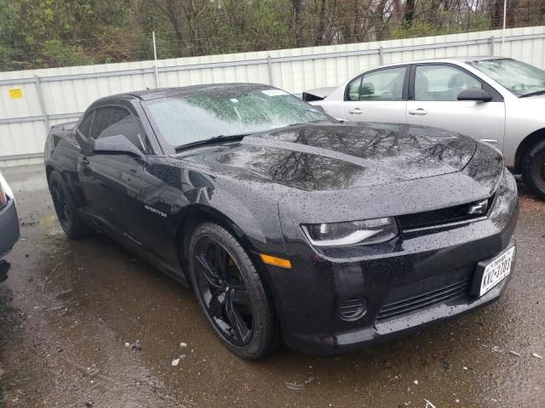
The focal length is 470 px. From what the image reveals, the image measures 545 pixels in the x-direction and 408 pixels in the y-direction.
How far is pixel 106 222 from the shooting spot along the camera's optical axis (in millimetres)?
3855

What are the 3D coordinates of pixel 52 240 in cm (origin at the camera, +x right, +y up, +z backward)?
(-238, -39, -512)

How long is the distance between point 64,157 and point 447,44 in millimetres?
8810

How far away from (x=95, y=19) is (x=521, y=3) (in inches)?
600

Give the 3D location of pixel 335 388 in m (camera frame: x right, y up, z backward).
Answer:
(0.32, -0.92, -2.37)

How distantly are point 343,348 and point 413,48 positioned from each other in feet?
31.7

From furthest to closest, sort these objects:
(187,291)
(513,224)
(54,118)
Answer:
1. (54,118)
2. (187,291)
3. (513,224)

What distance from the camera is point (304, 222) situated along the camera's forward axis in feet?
6.89

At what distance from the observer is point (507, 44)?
34.0ft

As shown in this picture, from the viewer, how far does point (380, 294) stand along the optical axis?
83.3 inches

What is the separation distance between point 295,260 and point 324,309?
0.85 feet

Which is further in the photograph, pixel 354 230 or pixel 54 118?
pixel 54 118

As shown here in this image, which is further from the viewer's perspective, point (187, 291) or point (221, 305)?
point (187, 291)

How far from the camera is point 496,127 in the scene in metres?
4.88

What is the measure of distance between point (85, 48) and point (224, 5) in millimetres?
5760

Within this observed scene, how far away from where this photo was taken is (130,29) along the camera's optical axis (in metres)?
18.2

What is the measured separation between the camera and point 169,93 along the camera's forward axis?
3770mm

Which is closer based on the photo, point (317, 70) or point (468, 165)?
point (468, 165)

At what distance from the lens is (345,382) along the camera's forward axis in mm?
2408

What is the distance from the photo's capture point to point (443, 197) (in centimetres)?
221

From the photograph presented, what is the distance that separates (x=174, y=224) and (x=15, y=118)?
30.1ft

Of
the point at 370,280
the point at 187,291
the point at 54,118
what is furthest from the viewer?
the point at 54,118

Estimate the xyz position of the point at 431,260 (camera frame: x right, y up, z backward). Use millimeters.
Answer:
(715, -255, -2135)
